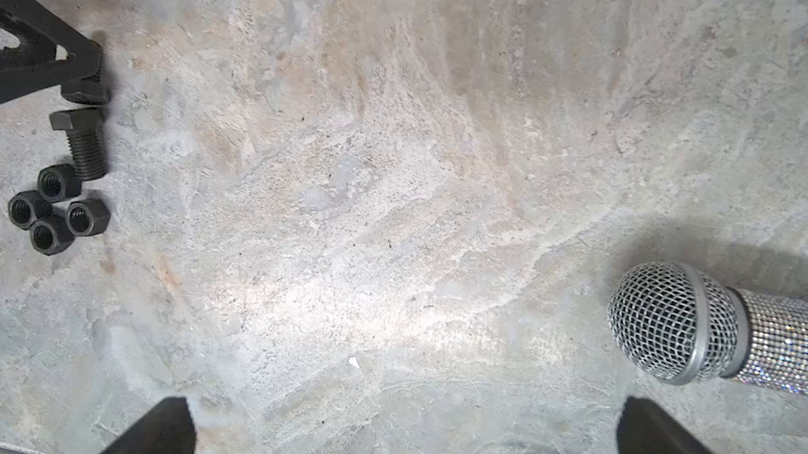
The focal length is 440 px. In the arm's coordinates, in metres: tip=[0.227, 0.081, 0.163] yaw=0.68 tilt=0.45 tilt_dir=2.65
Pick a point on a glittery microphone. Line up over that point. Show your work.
Glittery microphone: at (695, 329)
Spot straight below the gripper: (449, 251)
Offset right in the image: about 0.105 m
Offset up in the image: about -0.017 m
Image right, in the arm's axes = (cos(yaw), sin(yaw)) = (cos(0.68), sin(0.68)) = (0.778, 0.629)
Image up, in the arm's axes = (-sin(yaw), cos(yaw)) = (-0.629, 0.778)
Move = offset right * image right + offset up * image up = 0.105 * (0.778, 0.629) + (-0.017) * (-0.629, 0.778) = (0.092, 0.053) m
Target = tip + move = (0.227, 0.081) + (0.092, 0.053) = (0.319, 0.134) m
Distance to move = sqrt(0.092^2 + 0.053^2) = 0.106 m
Lined up before the move (within 0.02 m)? 0.106 >= 0.02, so no
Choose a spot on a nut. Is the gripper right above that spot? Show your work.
Nut: at (88, 215)
Spot straight below the gripper: (449, 251)
Offset right in the image: about -0.222 m
Offset up in the image: about 0.017 m
Image right, in the arm's axes = (cos(yaw), sin(yaw)) = (cos(0.68), sin(0.68)) = (0.778, 0.629)
Image up, in the arm's axes = (-sin(yaw), cos(yaw)) = (-0.629, 0.778)
Move = offset right * image right + offset up * image up = -0.222 * (0.778, 0.629) + 0.017 * (-0.629, 0.778) = (-0.183, -0.126) m
Target = tip + move = (0.227, 0.081) + (-0.183, -0.126) = (0.044, -0.045) m
Distance to move = sqrt((-0.183)^2 + (-0.126)^2) = 0.222 m
Lined up (within 0.02 m)? 0.222 >= 0.02, so no
